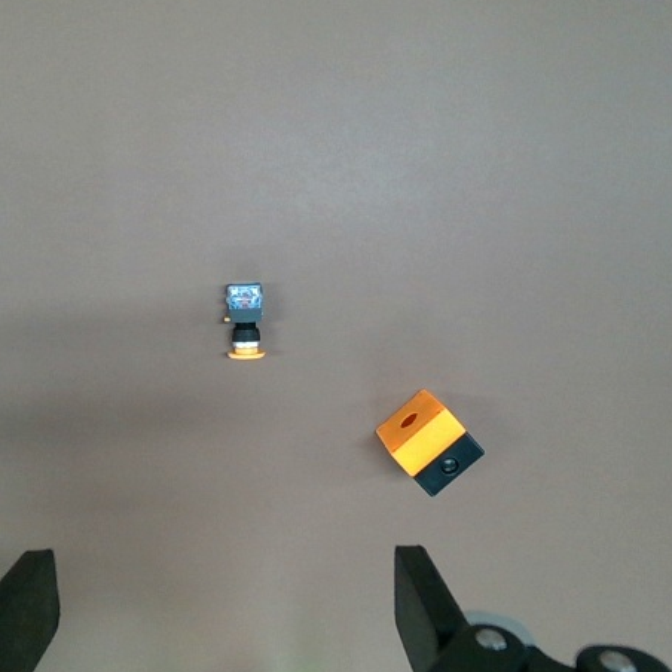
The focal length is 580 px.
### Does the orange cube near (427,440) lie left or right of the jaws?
Right for the orange cube near (427,440).

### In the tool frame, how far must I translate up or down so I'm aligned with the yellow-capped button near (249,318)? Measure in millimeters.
It's 41 millimeters up.

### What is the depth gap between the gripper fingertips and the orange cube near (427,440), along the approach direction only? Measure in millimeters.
394 millimeters in the pointing direction.

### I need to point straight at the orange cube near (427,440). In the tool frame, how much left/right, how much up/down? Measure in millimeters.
Shift 176 millimeters right and 77 millimeters down.

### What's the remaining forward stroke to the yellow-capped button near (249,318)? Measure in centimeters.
42.6 centimeters ahead.

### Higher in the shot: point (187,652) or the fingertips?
The fingertips are higher in the shot.

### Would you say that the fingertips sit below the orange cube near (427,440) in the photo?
Yes.

